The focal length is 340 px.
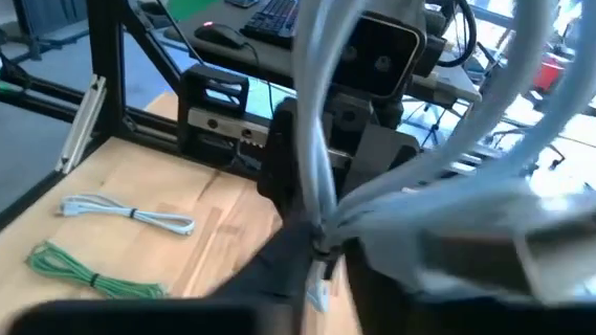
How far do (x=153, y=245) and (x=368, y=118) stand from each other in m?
0.358

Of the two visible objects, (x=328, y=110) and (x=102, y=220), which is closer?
(x=328, y=110)

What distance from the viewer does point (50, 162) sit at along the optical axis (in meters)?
0.492

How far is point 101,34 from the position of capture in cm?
45.9

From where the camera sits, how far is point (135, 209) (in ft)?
1.505

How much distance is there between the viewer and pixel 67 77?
83.07 inches

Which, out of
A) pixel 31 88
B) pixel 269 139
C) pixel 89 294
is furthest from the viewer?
pixel 31 88

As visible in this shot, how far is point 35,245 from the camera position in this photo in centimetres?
38.8

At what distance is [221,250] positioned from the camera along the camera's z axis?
45.4cm

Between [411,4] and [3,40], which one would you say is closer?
[411,4]

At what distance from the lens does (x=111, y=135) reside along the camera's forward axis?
22.12 inches

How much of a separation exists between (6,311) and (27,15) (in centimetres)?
260.7

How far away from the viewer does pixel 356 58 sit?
17.9cm

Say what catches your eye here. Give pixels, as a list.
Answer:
- gathered strands (319,228)

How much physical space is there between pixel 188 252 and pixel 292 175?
0.318 metres

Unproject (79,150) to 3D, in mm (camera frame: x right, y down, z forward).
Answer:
(-325, -26, 498)

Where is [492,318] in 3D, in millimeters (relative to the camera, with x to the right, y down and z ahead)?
(21, 16, 36)

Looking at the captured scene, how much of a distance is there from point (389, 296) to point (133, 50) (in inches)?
21.69
